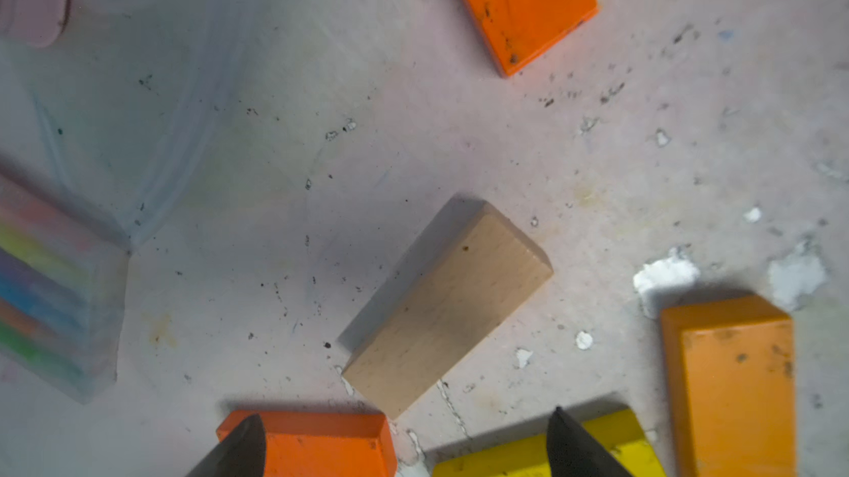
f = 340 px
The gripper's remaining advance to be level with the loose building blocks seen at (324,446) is 1.4 inches.
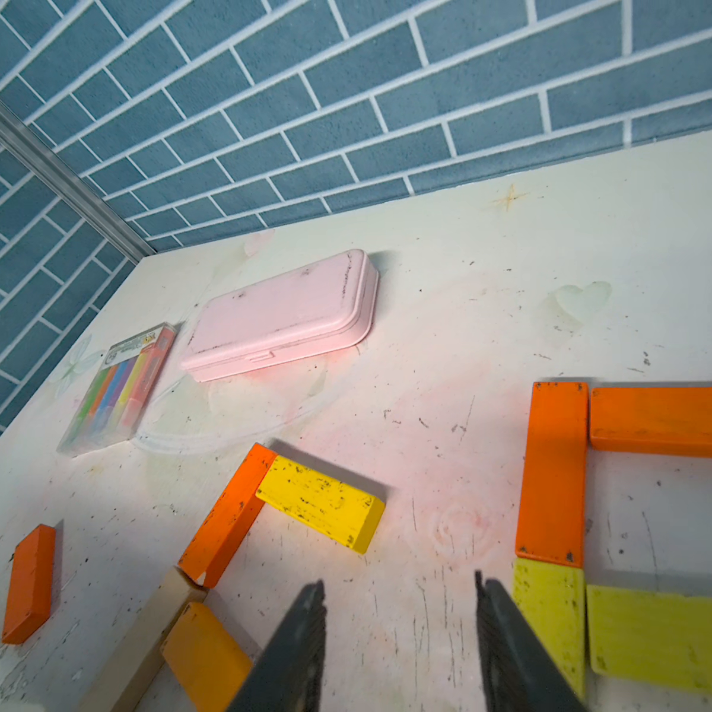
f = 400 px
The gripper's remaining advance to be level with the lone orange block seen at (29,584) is 6.1 inches.
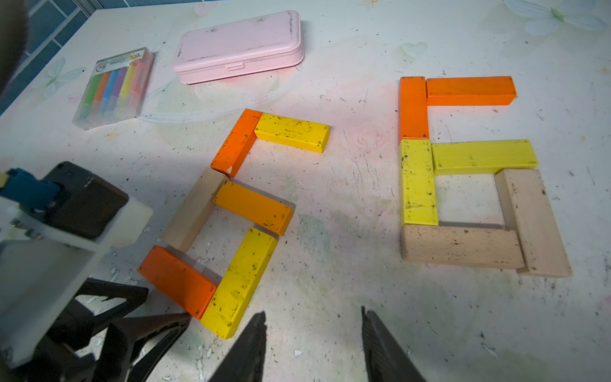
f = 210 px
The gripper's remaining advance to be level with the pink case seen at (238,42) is 12.5 inches.
